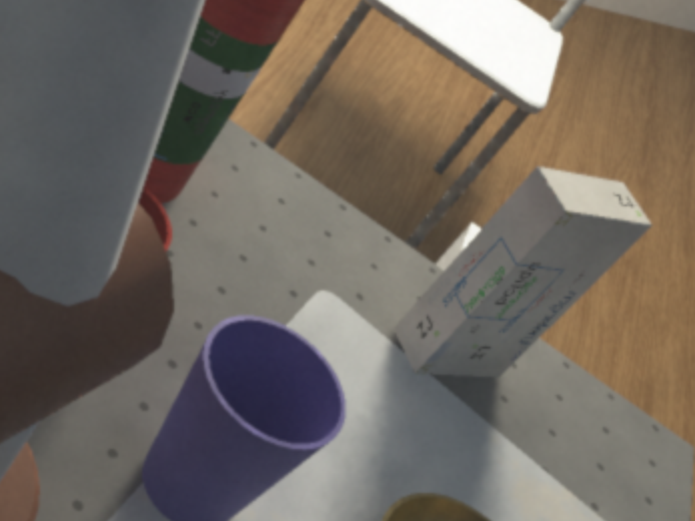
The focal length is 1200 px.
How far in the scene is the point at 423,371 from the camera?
87.0 centimetres

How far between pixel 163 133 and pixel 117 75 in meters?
0.397

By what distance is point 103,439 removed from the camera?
2.213 ft

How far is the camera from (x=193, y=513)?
2.142 feet

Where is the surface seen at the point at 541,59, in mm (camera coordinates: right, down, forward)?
(409, -425, 2571)

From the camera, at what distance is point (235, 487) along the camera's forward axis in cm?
63.1

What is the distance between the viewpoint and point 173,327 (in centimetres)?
76.6

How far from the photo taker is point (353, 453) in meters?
0.778

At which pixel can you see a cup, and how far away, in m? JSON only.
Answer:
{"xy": [223, 449], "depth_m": 0.611}

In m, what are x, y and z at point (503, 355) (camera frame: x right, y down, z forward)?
(0.114, 0.069, 0.894)

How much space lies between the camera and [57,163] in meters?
0.413

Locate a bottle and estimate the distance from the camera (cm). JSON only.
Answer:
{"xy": [249, 5], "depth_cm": 73.0}

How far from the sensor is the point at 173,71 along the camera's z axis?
1.373 feet
